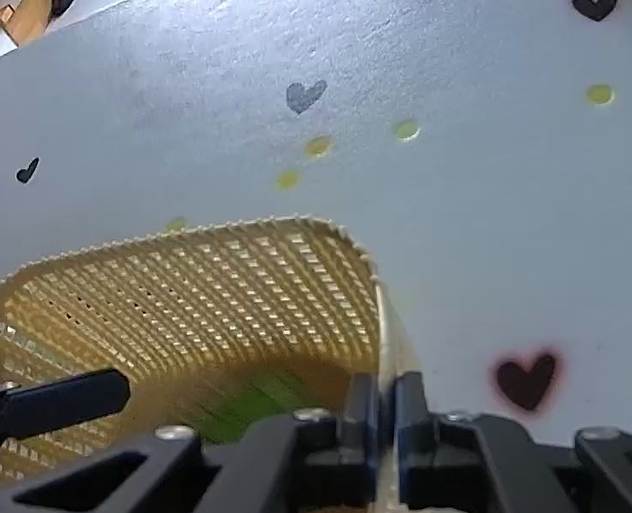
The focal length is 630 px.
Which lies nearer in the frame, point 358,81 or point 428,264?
point 428,264

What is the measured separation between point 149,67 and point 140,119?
60 mm

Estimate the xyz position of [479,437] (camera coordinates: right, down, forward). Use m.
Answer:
(0.024, 0.027, 0.089)

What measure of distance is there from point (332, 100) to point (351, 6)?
0.093 m

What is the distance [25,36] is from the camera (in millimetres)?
2277

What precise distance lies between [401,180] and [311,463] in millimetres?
248

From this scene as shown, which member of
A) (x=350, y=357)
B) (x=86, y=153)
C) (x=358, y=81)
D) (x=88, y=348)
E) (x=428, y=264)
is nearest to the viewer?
(x=350, y=357)

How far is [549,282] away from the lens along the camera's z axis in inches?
10.43

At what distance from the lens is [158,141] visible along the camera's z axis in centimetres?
42.7

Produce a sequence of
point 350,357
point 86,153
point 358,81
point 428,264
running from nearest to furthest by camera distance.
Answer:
point 350,357
point 428,264
point 358,81
point 86,153

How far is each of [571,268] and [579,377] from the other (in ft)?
0.168

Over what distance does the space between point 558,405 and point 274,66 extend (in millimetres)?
290

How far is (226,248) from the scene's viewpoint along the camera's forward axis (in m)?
0.203

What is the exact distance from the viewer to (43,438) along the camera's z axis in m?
0.243

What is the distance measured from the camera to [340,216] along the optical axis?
0.329 metres

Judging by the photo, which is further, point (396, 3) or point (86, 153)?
point (86, 153)

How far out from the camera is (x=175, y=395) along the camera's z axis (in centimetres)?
26.6

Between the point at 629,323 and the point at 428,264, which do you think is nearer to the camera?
the point at 629,323

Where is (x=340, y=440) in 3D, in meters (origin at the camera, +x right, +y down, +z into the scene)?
(0.004, 0.030, 0.100)

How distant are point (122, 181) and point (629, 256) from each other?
0.322 m

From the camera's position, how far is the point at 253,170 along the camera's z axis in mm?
373

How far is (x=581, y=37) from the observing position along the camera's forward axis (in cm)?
32.7

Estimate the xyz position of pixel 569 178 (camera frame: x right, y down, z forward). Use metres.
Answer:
(0.121, -0.037, 0.286)
